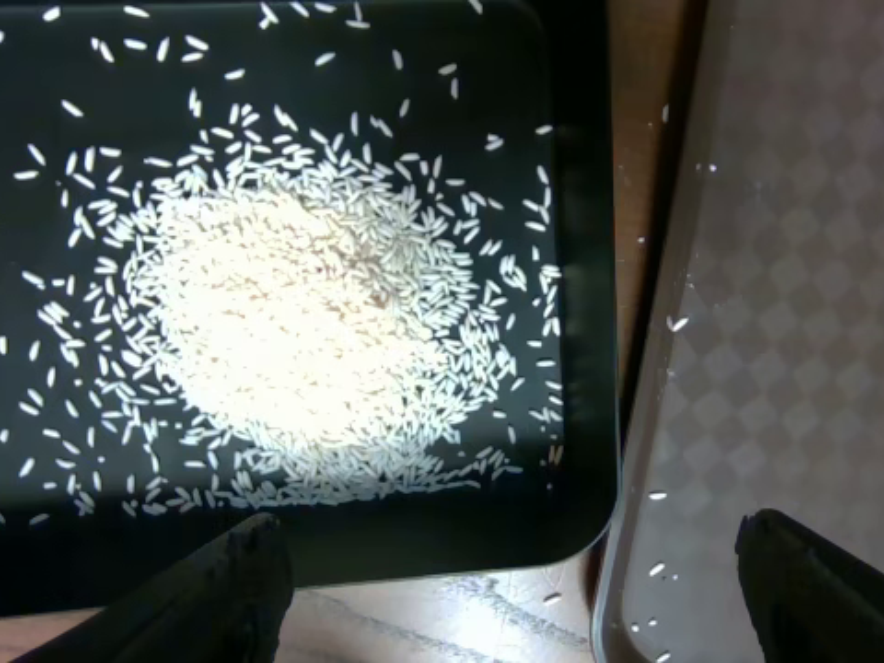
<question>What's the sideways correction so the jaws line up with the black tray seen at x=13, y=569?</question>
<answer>Should be 16.1 cm left.</answer>
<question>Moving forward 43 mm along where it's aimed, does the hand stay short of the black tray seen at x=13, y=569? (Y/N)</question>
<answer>Y</answer>
